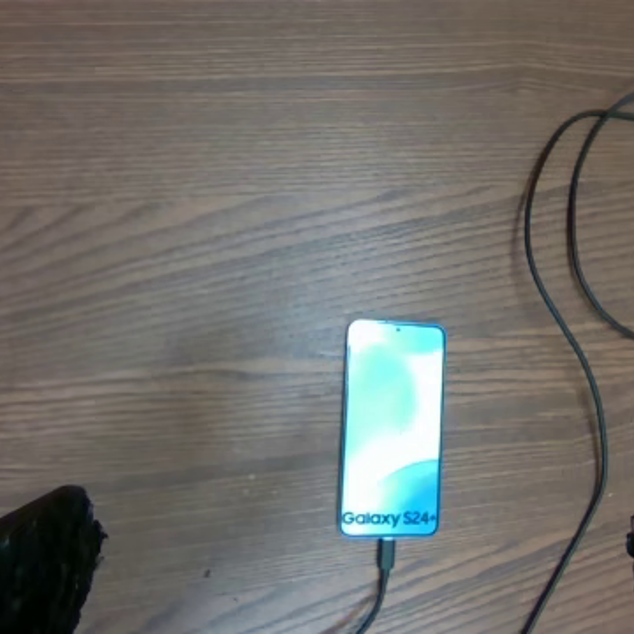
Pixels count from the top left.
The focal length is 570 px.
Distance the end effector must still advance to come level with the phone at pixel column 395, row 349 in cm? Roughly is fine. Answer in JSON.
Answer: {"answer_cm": 31}
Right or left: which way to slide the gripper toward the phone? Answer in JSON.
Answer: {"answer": "right"}
